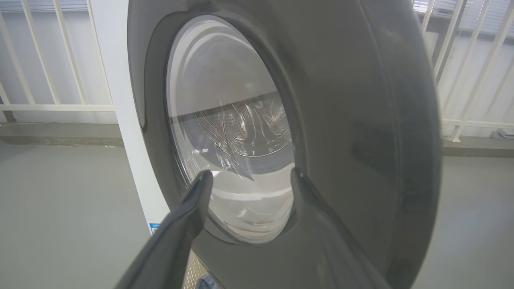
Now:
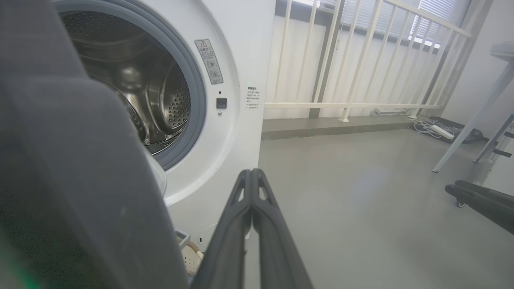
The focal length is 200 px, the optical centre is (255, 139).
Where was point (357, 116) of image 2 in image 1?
[472, 136]
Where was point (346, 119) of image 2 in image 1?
[457, 139]
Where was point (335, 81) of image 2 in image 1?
[447, 93]
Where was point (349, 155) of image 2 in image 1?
[458, 182]
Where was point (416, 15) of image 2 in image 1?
out of view
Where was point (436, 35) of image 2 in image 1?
out of view
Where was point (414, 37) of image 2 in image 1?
out of view
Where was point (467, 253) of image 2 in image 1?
out of view
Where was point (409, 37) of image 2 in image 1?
out of view
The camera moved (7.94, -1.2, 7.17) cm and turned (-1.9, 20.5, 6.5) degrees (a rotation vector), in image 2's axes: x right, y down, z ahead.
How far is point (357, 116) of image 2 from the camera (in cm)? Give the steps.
In image 1: (472, 136)
Lens distortion: too large to triangulate
Depth by eye ≈ 176.0 cm
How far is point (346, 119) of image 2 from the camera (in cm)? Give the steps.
In image 1: (457, 139)
Lens distortion: too large to triangulate
Depth by eye ≈ 164.2 cm
